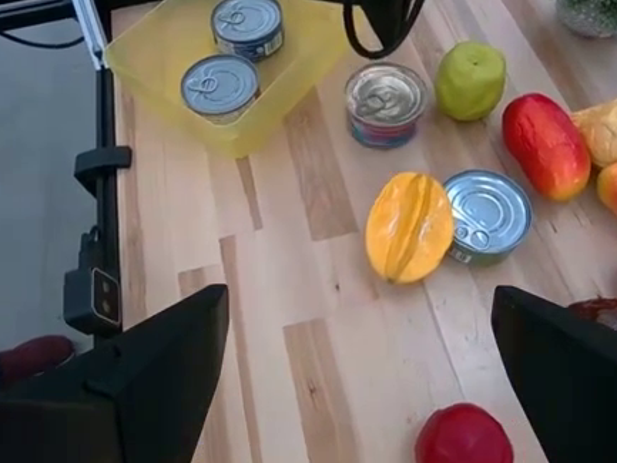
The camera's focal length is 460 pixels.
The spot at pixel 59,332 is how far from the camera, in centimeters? 131.2 centimeters
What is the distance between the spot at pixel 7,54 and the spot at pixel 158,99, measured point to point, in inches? 70.7 inches
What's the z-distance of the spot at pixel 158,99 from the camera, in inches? 18.9 inches
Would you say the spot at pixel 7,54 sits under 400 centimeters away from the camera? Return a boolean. True
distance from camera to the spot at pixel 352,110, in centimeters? 45.8 centimeters
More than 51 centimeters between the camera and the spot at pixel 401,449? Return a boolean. False
